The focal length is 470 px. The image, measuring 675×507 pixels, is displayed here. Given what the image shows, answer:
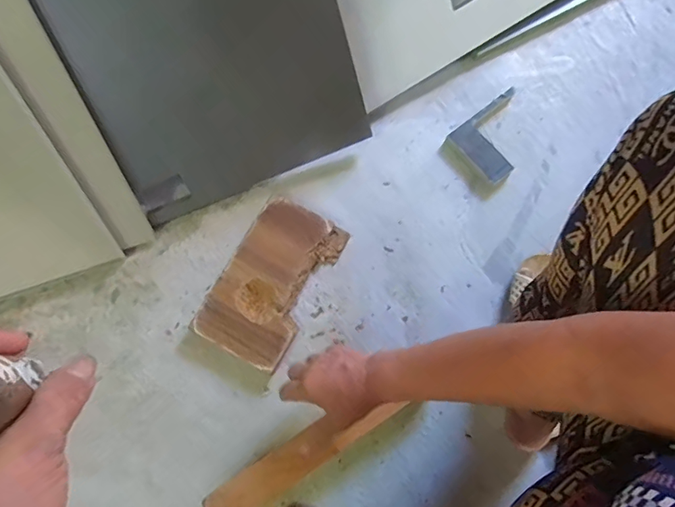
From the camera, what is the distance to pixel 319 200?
26.38 inches

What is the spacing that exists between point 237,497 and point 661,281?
0.470 meters

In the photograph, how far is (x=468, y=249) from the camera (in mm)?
661

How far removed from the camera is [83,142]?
0.567 m

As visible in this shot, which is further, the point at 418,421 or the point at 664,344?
the point at 418,421

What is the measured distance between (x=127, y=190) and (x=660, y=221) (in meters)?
0.588

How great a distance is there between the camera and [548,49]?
0.755m

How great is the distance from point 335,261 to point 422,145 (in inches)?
8.88

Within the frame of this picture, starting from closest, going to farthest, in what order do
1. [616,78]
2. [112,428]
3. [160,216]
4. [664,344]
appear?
[664,344] → [112,428] → [160,216] → [616,78]

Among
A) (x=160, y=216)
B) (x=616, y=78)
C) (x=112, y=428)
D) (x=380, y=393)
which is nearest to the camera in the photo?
(x=380, y=393)

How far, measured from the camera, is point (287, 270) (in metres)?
0.635

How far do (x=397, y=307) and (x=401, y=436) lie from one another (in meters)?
0.165

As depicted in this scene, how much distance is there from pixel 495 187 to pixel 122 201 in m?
0.518

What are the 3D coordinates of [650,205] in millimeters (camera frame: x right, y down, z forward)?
(216, -33, 322)

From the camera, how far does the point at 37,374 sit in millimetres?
224

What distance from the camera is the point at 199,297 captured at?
649 millimetres

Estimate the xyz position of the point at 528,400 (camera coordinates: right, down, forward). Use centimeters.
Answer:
(13.9, 10.7, 34.1)

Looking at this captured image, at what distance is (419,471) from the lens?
584mm

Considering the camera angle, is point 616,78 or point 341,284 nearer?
point 341,284

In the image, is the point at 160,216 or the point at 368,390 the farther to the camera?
the point at 160,216

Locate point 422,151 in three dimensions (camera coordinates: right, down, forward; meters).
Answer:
(0.129, -0.154, 0.705)

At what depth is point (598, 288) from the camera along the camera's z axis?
352 millimetres

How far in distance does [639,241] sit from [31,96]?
1.984 ft
